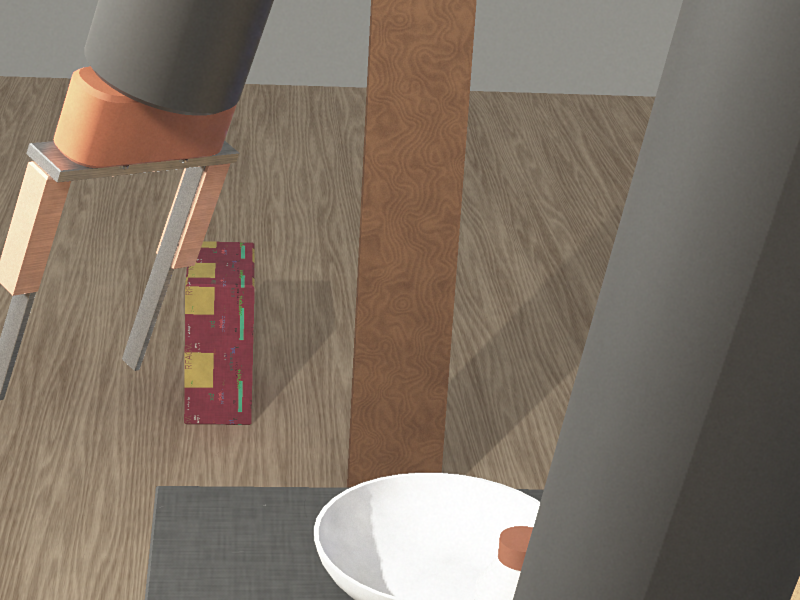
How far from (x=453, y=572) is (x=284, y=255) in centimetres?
304.6

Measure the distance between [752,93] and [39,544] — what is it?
2653mm

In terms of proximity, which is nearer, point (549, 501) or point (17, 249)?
point (549, 501)

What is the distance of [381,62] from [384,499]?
1.678 m

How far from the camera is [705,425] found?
44.9cm

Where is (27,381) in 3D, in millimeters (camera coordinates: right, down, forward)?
(-751, 164, 3489)

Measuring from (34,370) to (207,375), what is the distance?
43.9 cm

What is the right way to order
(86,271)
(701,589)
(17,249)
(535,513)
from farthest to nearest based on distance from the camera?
(86,271), (535,513), (17,249), (701,589)

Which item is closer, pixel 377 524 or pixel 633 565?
pixel 633 565

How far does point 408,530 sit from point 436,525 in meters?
0.021

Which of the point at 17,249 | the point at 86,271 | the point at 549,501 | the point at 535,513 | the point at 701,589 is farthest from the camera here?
the point at 86,271

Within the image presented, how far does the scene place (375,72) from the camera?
2812mm

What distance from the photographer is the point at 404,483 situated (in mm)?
1219

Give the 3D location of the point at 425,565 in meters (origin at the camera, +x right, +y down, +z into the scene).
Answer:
(0.017, 0.182, 1.183)

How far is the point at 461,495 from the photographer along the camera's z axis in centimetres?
122.2

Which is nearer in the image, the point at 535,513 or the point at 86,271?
the point at 535,513

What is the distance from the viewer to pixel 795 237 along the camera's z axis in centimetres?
41.8

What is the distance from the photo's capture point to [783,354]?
435 millimetres

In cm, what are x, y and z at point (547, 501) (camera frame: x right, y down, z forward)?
(4.3, 5.9, 50.9)

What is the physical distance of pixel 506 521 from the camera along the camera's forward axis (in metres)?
1.206

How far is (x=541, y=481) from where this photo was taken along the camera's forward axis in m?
3.226

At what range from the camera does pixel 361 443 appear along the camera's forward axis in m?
3.080

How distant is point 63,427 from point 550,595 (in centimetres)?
289.8
